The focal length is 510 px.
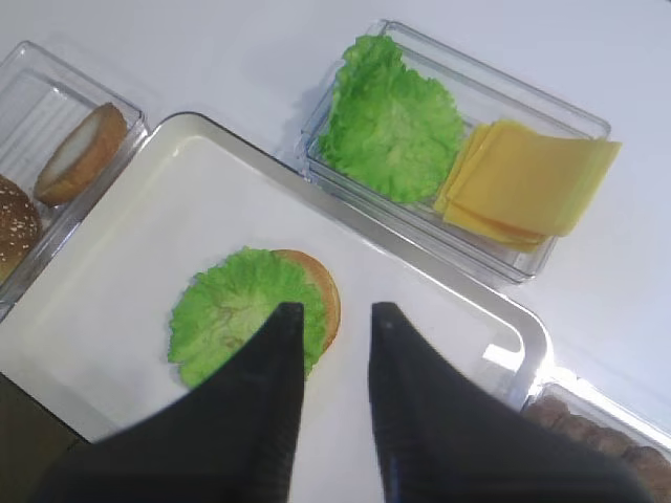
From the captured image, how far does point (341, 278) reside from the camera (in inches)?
16.47

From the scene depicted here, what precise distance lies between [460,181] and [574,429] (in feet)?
0.617

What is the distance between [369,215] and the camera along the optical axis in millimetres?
404

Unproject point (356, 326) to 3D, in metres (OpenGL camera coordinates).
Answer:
(0.015, -0.072, -0.407)

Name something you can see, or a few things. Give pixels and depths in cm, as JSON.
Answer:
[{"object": "cheese", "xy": [529, 182], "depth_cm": 38.0}]

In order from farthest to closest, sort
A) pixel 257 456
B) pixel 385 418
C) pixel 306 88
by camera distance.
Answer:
pixel 306 88 → pixel 385 418 → pixel 257 456

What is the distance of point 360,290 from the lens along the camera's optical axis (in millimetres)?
415

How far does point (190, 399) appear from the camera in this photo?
0.246 feet

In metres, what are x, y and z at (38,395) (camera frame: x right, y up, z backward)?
(-0.223, -0.119, -0.384)

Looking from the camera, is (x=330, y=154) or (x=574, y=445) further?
(x=330, y=154)

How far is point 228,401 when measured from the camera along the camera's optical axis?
0.074 m

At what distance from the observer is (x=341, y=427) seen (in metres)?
0.387

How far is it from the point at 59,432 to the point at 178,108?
28.0cm

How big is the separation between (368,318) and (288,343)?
0.318m

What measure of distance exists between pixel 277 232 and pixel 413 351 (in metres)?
0.346

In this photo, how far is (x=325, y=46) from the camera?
0.479 meters

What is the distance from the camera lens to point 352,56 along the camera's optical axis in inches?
14.45

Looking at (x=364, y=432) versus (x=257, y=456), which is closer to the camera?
(x=257, y=456)
